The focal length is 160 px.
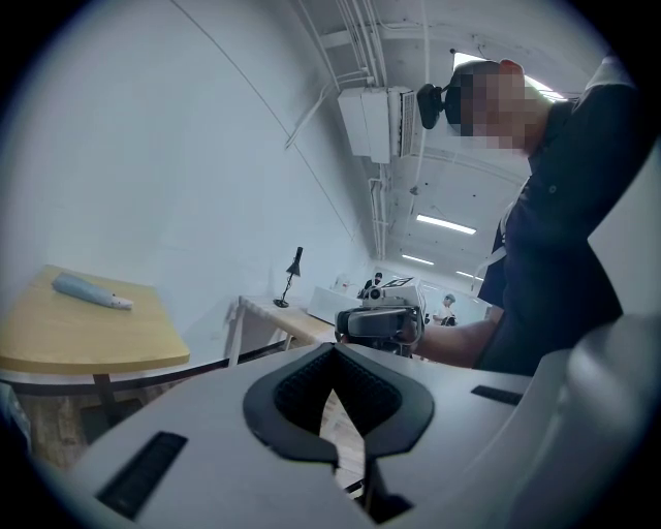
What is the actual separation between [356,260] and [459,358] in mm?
4251

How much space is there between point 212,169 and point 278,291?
1.319 meters

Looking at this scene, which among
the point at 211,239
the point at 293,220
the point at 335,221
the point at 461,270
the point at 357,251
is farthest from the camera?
the point at 461,270

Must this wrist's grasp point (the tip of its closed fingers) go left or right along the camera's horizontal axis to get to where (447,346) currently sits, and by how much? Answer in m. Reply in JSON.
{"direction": "right", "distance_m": 0.213}

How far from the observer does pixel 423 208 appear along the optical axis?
11.790ft

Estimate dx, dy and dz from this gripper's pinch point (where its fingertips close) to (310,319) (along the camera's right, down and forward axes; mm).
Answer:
(-180, 392, 1113)

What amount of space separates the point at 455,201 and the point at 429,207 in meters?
0.710

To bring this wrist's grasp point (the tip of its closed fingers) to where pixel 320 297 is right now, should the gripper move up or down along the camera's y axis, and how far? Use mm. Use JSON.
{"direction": "down", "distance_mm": 224}

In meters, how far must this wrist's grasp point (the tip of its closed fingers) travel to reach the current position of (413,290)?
0.173

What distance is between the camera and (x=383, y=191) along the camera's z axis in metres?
2.481

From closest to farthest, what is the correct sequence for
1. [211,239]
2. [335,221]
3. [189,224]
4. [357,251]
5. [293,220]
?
[189,224] < [211,239] < [293,220] < [335,221] < [357,251]

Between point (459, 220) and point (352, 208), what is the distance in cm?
293.2

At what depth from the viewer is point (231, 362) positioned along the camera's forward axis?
1.126 m

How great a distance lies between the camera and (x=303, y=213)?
1.713 metres

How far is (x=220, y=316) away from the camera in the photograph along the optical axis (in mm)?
1083

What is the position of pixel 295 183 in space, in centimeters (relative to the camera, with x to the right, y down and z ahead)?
(-36.0, -83.0, 145.6)

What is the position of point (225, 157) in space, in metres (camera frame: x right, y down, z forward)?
(-0.689, -0.703, 0.783)

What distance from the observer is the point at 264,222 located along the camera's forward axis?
127.8 cm

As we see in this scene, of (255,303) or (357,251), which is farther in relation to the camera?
(357,251)

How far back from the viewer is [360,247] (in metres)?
4.455

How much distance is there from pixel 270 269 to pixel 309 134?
147.2 centimetres

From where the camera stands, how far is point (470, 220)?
310.2cm

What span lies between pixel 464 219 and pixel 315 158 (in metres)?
3.935

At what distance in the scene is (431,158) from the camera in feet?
6.659

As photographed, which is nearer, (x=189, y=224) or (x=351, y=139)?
(x=189, y=224)

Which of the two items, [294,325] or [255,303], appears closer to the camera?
[294,325]

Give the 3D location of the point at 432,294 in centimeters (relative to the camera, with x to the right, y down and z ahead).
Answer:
(403.0, 119.8, 556.5)
